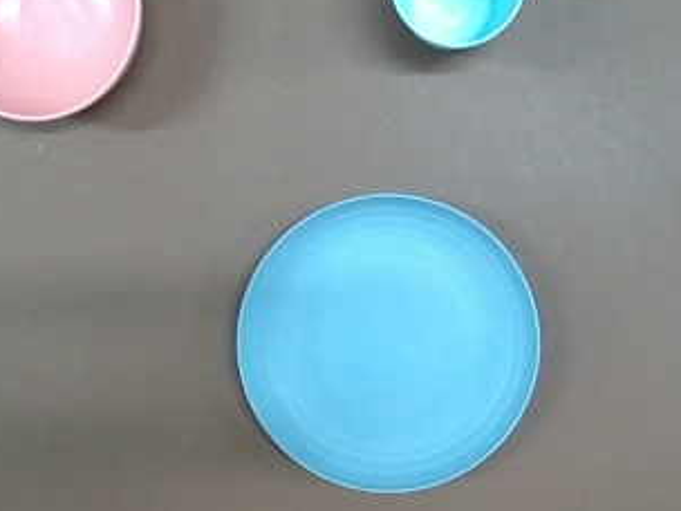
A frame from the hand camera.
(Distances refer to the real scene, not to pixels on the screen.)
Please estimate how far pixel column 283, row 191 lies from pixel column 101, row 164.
Approx. 12.1 cm
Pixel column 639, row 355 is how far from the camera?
Approx. 57.2 cm
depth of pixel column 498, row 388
Approx. 57.5 cm
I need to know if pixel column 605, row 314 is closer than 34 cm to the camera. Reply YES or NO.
NO
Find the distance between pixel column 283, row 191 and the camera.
Approx. 58.2 cm
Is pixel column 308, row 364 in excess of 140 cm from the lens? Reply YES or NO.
NO
